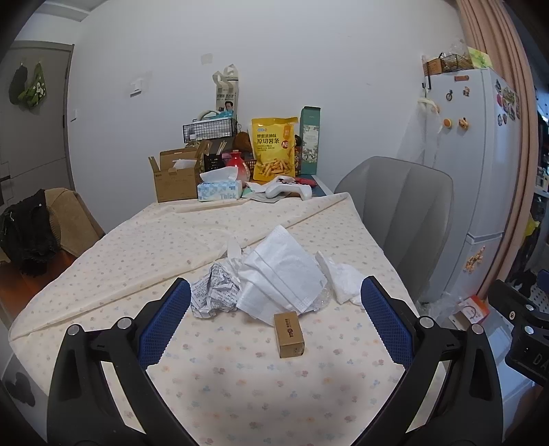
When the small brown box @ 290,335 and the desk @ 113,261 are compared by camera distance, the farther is the desk.
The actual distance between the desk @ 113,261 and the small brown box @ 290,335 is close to 39.7 centimetres.
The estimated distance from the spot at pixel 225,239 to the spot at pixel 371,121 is 105.8 centimetres.
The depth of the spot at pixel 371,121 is 102.0 centimetres.
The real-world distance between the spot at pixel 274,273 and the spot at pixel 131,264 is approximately 31.4 centimetres.
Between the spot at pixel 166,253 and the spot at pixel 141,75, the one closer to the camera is the spot at pixel 166,253.
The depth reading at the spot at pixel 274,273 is 23.1 centimetres.
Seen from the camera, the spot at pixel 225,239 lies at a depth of 45.2 centimetres.
